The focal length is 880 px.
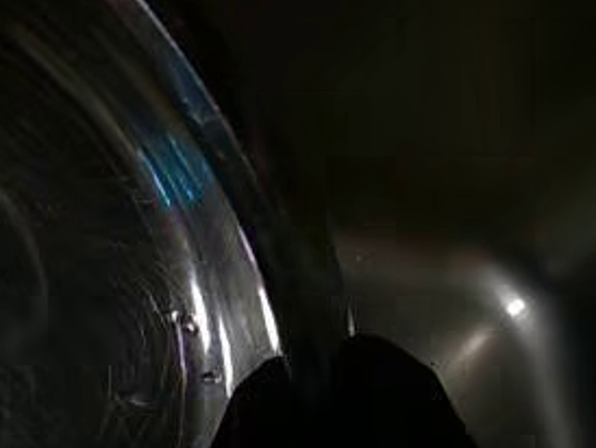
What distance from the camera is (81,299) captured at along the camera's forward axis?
121 mm

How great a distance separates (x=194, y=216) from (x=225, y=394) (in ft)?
0.080

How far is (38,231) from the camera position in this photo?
0.395 feet

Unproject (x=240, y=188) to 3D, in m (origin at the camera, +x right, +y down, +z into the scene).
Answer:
(-0.008, -0.005, 0.113)

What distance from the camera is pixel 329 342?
0.096m

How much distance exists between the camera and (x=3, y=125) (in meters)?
0.118

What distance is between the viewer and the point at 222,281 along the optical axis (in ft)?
0.374

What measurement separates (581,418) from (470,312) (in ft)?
0.206

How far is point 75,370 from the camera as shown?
0.402 ft

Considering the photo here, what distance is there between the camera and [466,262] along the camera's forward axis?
38.2 centimetres

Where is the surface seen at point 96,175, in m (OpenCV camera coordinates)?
(-0.027, -0.007, 0.118)

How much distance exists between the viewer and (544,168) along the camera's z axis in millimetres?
348

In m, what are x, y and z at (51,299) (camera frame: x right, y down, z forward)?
(-0.035, 0.011, 0.122)

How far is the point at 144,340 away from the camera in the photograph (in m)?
0.120

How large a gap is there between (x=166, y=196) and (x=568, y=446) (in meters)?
0.297

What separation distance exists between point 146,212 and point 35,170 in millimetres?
17
